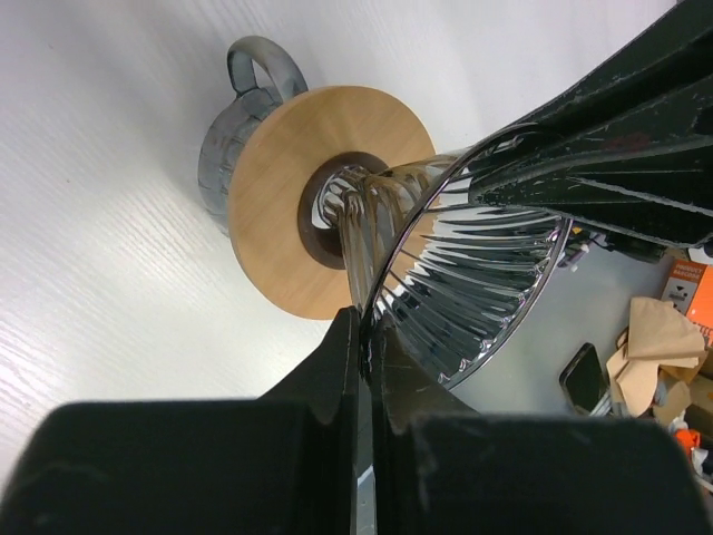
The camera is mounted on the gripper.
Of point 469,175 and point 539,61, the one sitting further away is point 539,61.
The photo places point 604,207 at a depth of 6.2 inches.
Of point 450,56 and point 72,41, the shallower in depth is point 72,41.
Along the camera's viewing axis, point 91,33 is 8.7 inches out.
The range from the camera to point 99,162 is 9.5 inches.
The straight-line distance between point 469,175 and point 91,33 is 8.1 inches.
